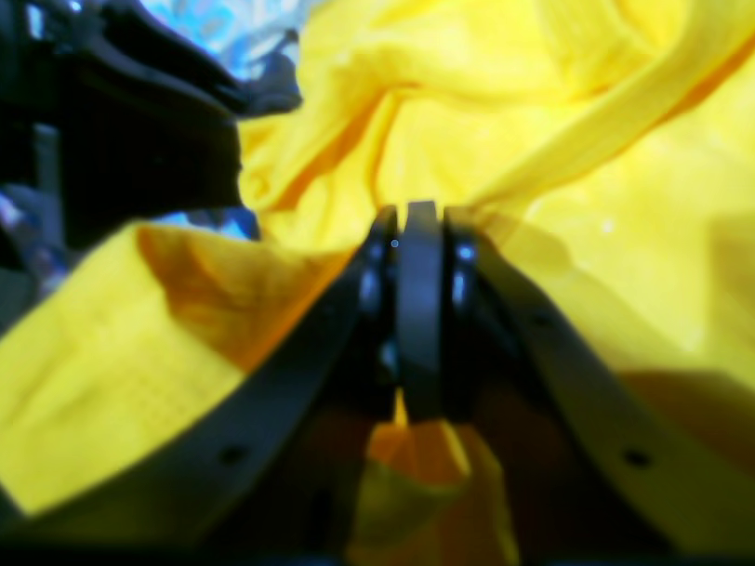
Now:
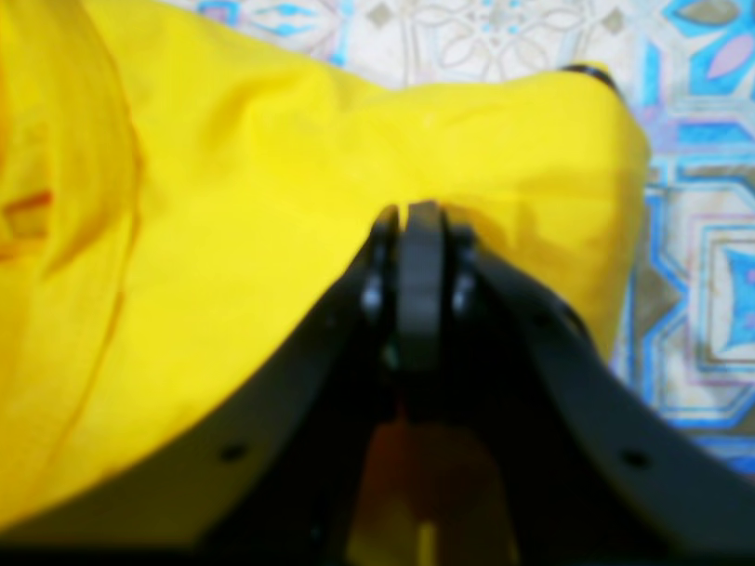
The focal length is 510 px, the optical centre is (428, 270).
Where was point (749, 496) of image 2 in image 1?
on the gripper
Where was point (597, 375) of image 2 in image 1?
on the gripper
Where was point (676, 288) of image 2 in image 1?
out of view
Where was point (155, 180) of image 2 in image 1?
[513, 12]
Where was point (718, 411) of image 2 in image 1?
out of view
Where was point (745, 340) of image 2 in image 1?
out of view
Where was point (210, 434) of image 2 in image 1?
on the gripper
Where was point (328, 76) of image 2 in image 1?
out of view
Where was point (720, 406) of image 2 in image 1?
out of view
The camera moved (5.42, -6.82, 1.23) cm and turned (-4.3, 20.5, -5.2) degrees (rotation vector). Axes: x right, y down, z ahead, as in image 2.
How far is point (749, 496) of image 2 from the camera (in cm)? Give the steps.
Match in image 1: it moves with the camera, so can't triangulate
Depth ≈ 5.2 cm
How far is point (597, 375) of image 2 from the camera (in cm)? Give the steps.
Match in image 1: it moves with the camera, so can't triangulate
Depth ≈ 7.2 cm
